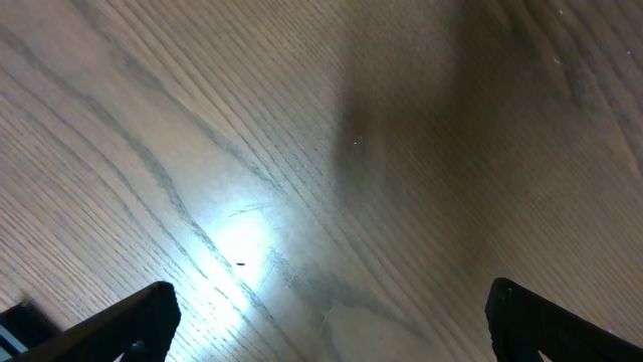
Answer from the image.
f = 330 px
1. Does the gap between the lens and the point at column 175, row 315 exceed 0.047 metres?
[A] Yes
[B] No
A
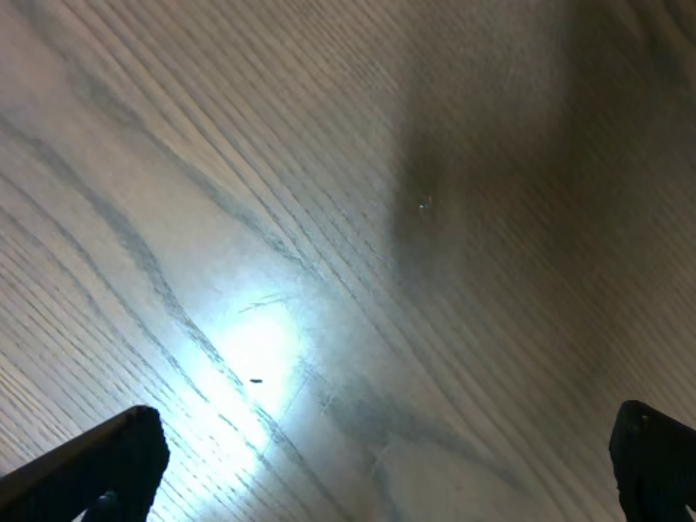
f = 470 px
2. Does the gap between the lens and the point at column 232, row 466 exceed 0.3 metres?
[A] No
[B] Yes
A
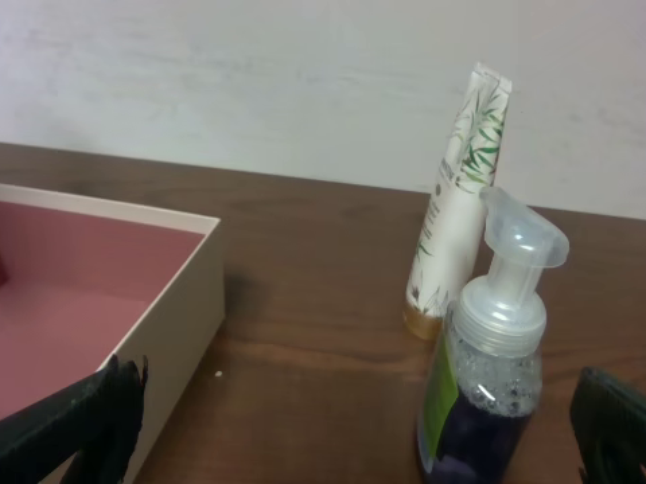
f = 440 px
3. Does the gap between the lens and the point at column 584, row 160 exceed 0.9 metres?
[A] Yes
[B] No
B
